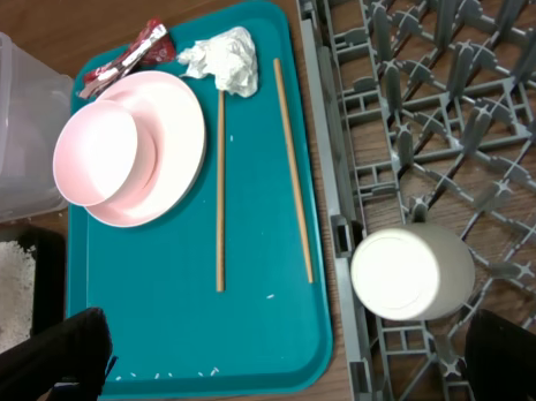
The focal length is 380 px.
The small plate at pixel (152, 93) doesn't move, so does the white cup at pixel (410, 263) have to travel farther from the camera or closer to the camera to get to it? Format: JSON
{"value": "farther"}
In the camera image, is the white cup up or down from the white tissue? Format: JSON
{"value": "down"}
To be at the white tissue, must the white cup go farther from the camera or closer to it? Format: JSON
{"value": "farther"}
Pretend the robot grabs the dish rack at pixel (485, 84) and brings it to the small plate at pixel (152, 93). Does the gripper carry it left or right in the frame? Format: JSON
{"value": "left"}
